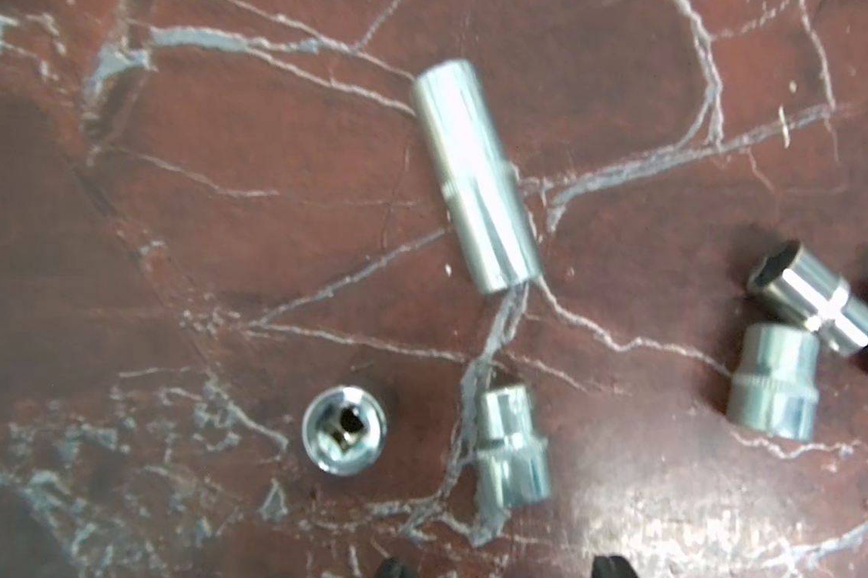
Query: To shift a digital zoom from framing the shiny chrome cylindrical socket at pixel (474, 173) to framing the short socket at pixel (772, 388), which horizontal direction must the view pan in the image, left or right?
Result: right
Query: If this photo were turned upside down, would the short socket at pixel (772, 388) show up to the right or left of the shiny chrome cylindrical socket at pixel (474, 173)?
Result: left
